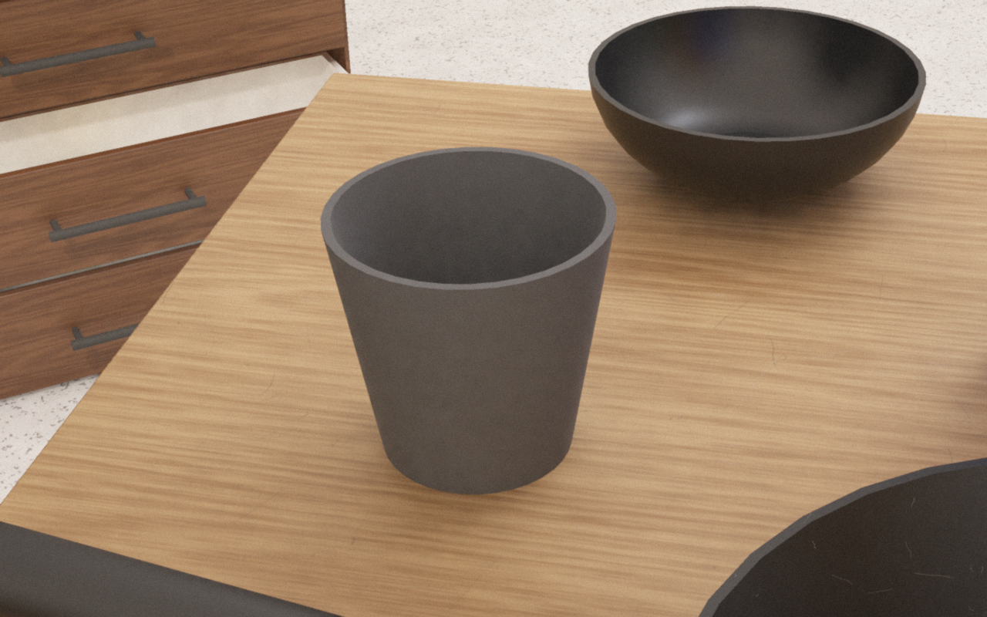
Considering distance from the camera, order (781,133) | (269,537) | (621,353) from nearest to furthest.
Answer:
1. (269,537)
2. (621,353)
3. (781,133)

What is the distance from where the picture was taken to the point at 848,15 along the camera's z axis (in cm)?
255.4

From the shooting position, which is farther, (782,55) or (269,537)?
(782,55)

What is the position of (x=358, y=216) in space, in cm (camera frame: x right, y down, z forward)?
(-4.3, -2.9, 49.9)

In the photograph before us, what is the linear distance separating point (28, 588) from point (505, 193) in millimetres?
215

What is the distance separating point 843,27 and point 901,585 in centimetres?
33.9

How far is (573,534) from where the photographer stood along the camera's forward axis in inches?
18.80

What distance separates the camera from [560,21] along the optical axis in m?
2.564

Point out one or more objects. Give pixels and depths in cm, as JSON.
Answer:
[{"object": "cup", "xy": [472, 347], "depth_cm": 45.3}]

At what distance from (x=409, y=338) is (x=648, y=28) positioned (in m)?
0.292

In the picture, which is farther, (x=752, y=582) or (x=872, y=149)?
(x=872, y=149)

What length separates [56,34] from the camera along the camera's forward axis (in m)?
1.659

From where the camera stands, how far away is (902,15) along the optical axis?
8.348 ft

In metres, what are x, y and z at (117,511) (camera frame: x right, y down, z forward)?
(-0.117, 0.063, 0.493)

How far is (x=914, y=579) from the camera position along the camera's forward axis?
0.423 m

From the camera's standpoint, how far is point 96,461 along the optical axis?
515mm

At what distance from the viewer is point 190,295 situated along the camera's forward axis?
23.70 inches

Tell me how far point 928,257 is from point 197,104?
134.3 cm
